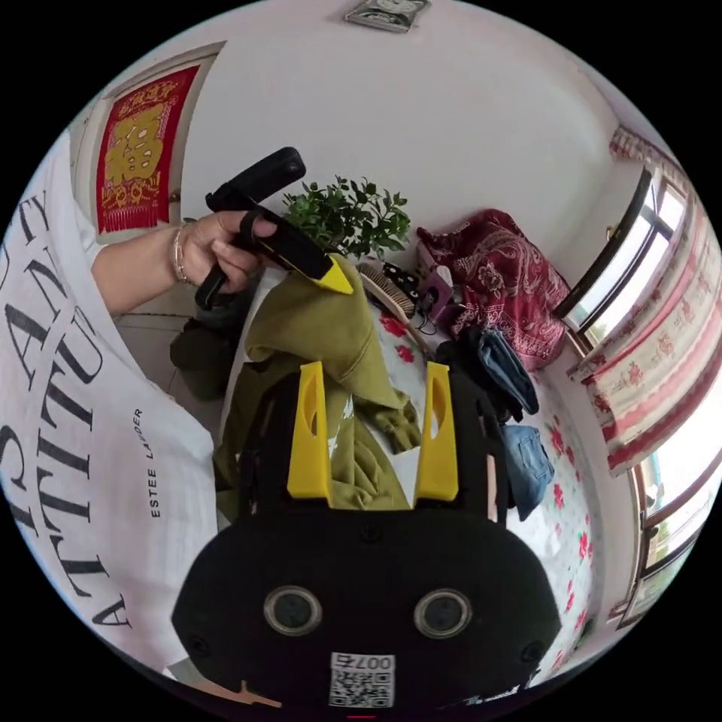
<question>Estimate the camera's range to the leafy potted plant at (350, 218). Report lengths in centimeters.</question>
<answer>66.5 centimeters</answer>
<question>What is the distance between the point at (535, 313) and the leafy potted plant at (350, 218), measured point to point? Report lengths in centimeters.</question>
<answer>125.4 centimeters</answer>
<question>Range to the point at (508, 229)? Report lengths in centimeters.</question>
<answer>98.4 centimeters</answer>
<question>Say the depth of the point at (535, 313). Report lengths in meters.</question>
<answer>1.072 meters</answer>
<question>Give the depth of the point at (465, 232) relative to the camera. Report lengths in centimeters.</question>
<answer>106.7 centimeters</answer>
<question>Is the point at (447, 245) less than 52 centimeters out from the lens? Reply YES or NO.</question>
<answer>NO</answer>
